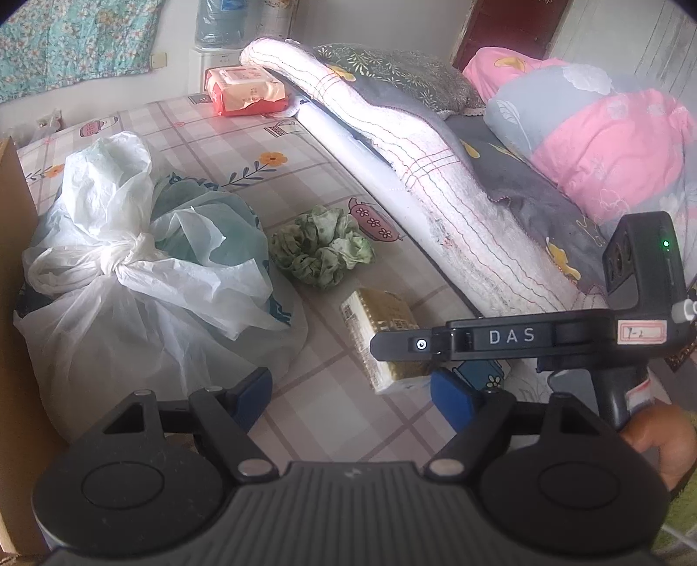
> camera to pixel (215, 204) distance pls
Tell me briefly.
Seen from the camera, pixel (215, 204) lies at a depth of 19.1 centimeters.
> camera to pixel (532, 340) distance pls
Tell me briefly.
Seen from the camera, pixel (532, 340) lies at a depth of 12.2 centimeters.
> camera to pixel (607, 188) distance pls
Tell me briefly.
Seen from the camera, pixel (607, 188) lies at a depth of 38.9 centimeters.
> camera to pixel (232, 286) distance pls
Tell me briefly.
Seen from the camera, pixel (232, 286) lies at a depth of 16.4 centimeters.
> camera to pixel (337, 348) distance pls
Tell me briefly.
Seen from the camera, pixel (337, 348) lies at a depth of 24.2 centimeters.
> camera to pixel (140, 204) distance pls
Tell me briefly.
Seen from the camera, pixel (140, 204) lies at a depth of 15.6 centimeters.
